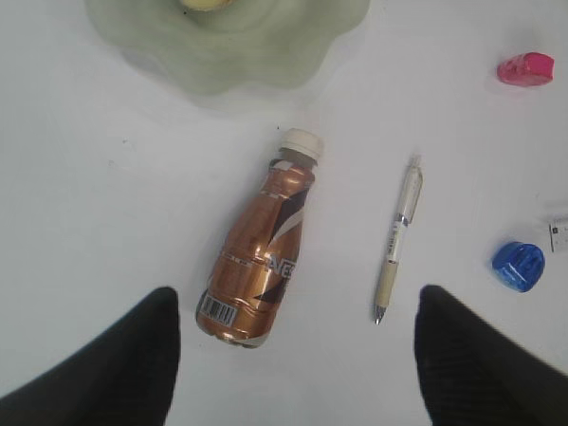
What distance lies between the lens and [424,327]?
4.45 inches

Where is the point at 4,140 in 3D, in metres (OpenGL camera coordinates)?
(-0.212, 0.055, -0.359)

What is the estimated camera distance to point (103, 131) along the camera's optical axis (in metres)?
0.369

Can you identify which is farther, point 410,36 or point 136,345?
point 410,36

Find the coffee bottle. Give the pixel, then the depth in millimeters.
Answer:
(259, 246), 334 millimeters

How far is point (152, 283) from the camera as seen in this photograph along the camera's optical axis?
378mm

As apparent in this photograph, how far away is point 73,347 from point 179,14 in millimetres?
275

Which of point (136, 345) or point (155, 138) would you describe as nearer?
point (136, 345)

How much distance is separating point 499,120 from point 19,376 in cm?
44.8

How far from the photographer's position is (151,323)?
0.326ft

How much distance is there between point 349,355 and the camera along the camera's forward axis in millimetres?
403

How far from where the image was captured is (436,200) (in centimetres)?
41.1

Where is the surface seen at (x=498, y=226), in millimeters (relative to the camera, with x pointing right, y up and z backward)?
(192, -12, -420)

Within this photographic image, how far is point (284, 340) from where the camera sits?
394mm

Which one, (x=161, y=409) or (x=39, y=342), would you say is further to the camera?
(x=39, y=342)

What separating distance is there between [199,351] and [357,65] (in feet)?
0.894

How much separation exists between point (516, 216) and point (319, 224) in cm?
18.2

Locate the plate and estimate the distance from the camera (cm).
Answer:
(270, 51), 38.0 cm

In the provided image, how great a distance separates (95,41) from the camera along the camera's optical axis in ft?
1.203
